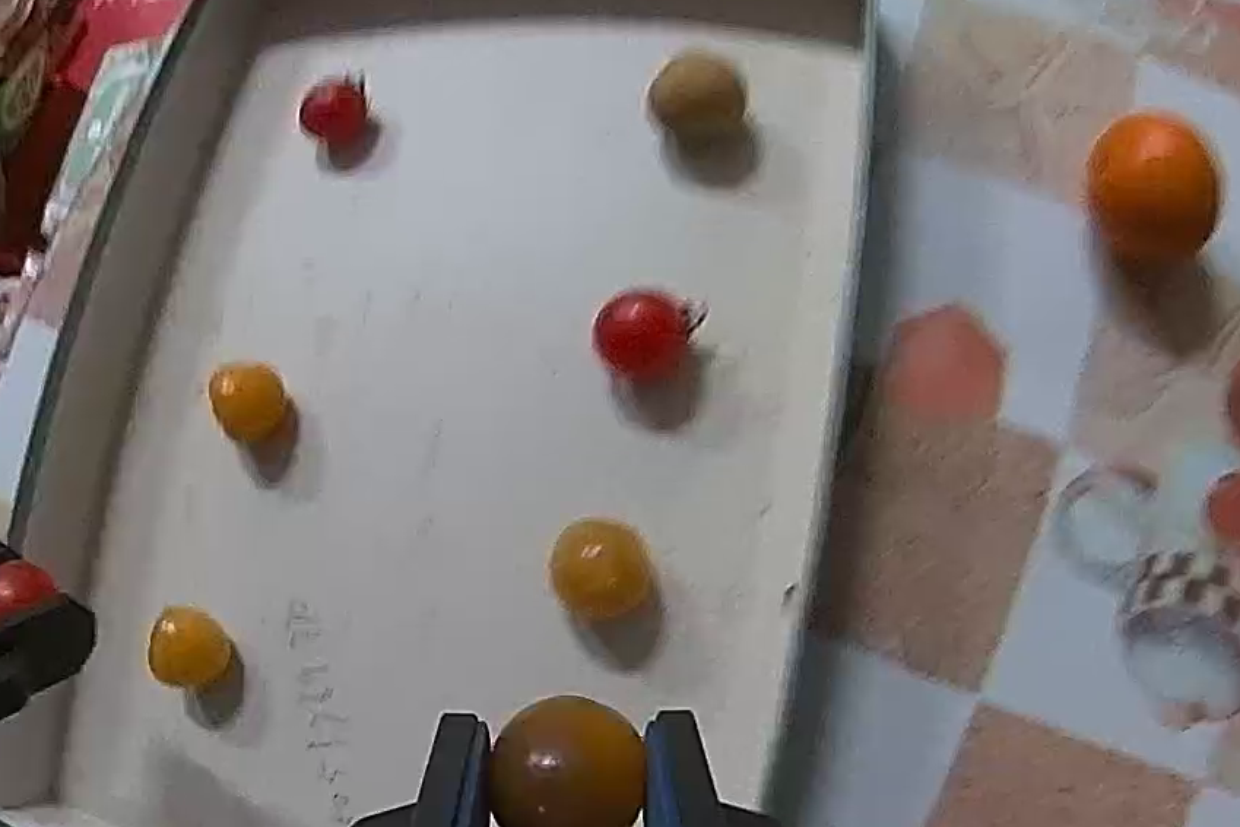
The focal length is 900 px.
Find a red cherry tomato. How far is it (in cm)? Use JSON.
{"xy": [643, 326], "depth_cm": 20.0}
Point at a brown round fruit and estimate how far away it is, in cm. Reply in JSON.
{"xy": [570, 761], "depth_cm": 11.1}
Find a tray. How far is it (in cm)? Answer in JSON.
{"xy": [424, 287], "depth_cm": 23.6}
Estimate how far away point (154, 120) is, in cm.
24.0
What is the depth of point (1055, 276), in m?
0.198
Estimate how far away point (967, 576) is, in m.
0.196
